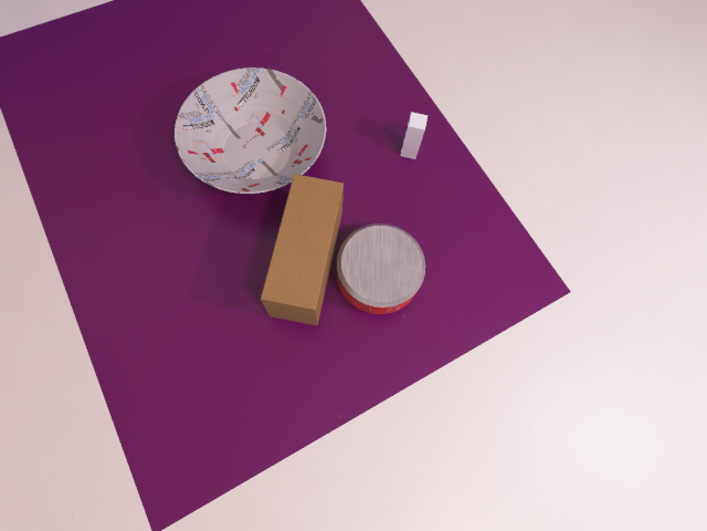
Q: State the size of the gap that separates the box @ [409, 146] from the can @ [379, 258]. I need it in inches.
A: approximately 4.0 inches
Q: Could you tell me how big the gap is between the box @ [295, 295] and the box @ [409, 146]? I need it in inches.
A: approximately 3.9 inches
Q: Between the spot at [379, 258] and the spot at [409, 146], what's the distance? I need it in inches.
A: approximately 5.5 inches
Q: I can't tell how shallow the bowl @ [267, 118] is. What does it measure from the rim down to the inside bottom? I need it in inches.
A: approximately 1.6 inches
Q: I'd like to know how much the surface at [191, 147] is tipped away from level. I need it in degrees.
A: approximately 47 degrees
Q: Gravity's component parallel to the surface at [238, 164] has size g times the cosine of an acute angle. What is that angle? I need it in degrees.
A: approximately 90 degrees
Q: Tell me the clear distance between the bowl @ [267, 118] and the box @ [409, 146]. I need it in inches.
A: approximately 3.3 inches
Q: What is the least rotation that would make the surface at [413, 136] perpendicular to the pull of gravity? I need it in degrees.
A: approximately 90 degrees
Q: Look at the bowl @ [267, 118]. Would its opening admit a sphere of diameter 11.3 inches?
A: nope
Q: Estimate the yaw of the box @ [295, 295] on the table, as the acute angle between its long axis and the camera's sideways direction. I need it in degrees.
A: approximately 79 degrees
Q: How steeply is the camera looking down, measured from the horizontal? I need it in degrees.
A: approximately 70 degrees
